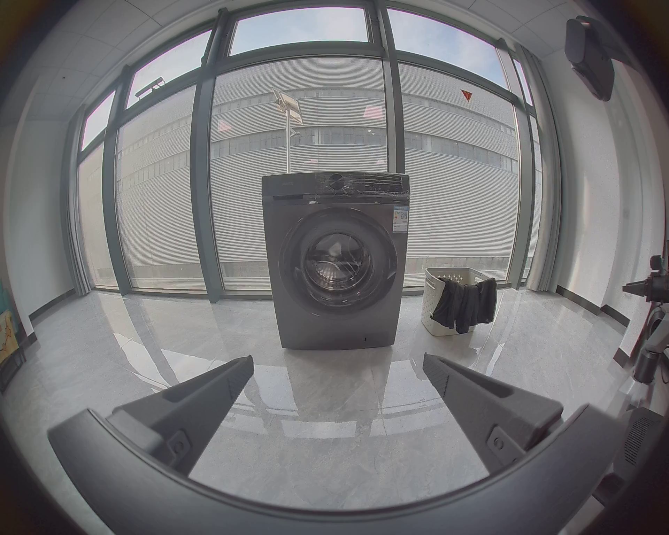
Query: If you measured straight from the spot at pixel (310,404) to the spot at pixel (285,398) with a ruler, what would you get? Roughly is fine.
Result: 11 centimeters
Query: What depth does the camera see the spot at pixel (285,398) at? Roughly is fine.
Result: 61 centimeters
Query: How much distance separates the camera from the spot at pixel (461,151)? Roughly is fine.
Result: 115 centimeters
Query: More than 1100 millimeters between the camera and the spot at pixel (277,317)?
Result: no
